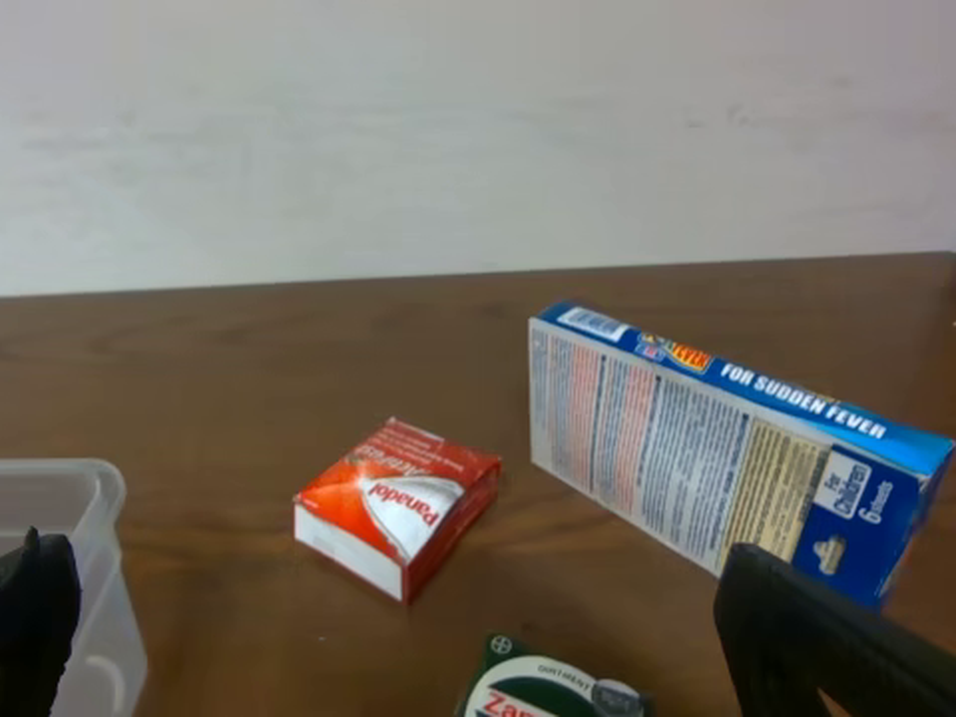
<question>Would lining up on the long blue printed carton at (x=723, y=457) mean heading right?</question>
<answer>Yes</answer>
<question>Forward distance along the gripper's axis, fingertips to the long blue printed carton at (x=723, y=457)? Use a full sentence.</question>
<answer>Looking down the gripper's axis, the fingertips are behind the long blue printed carton at (x=723, y=457) by 15.6 centimetres.</answer>
